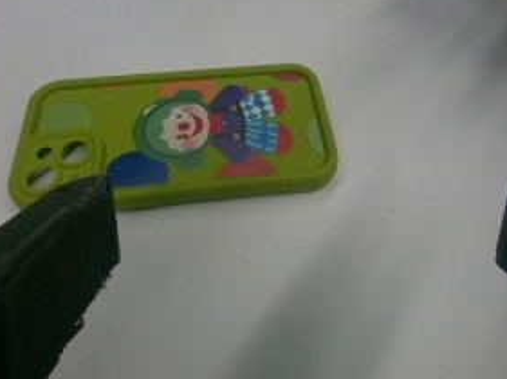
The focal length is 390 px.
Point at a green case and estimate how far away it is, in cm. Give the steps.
Pixel: (212, 134)
Edge pixels: (17, 150), (329, 127)
Size in pixels = √((329 − 17)² + (150 − 127)²) = 313 px
Actual size ≈ 14.8 cm
Depth = focal length × actual size ÷ size in pixels = 390 × 14.8 ÷ 313 = 18.4 cm
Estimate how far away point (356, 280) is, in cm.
16.5
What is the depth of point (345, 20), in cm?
25.7
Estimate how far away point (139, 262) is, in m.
0.166
